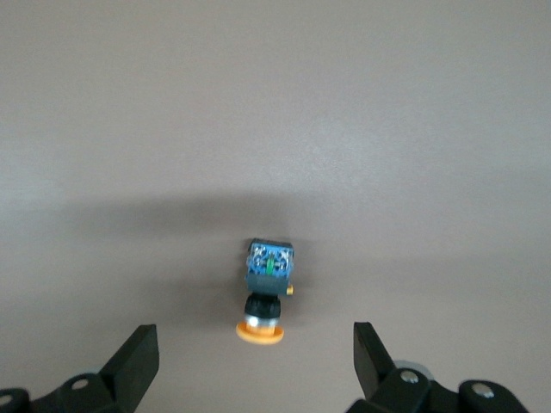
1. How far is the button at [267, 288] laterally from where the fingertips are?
0.4 cm to the right.
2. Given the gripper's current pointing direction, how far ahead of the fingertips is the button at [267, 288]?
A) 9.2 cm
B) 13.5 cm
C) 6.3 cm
A
